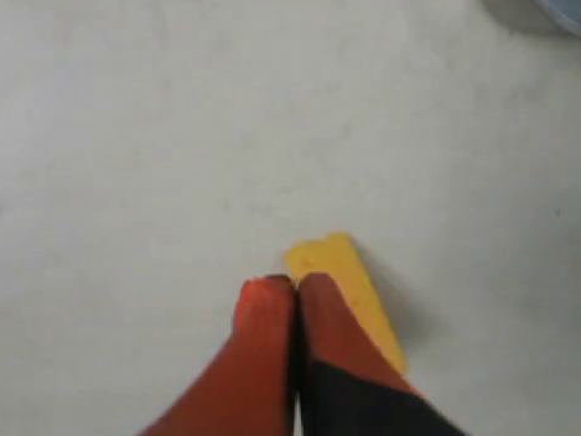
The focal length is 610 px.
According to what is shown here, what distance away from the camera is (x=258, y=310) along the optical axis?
3.98 inches

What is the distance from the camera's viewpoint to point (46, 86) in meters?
0.263

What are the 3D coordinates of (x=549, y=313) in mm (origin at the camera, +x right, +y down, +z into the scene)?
(131, 48, 317)

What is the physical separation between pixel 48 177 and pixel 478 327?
8.51 inches

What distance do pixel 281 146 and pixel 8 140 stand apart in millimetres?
119

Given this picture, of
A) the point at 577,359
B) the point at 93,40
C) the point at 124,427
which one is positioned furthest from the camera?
the point at 577,359

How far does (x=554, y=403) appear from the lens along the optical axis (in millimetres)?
324

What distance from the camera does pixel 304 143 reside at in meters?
0.284

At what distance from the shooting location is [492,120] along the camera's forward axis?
29.9 cm

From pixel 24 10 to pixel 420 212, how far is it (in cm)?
20.2

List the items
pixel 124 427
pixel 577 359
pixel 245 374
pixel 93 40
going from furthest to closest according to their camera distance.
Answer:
pixel 577 359, pixel 124 427, pixel 93 40, pixel 245 374

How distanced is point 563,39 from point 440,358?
6.69 inches

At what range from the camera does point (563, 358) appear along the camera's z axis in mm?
321

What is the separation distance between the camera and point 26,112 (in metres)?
0.263

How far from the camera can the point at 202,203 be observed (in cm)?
28.0

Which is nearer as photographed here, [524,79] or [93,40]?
[93,40]

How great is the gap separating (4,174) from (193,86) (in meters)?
0.090

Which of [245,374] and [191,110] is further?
[191,110]

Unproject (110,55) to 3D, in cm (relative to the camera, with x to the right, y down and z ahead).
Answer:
(-8.0, -7.2, 26.5)

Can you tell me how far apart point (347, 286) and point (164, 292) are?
83mm

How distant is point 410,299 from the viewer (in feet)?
0.994

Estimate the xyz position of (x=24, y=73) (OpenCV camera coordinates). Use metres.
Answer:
(-0.115, -0.062, 0.261)

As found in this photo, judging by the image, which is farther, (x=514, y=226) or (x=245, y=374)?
(x=514, y=226)
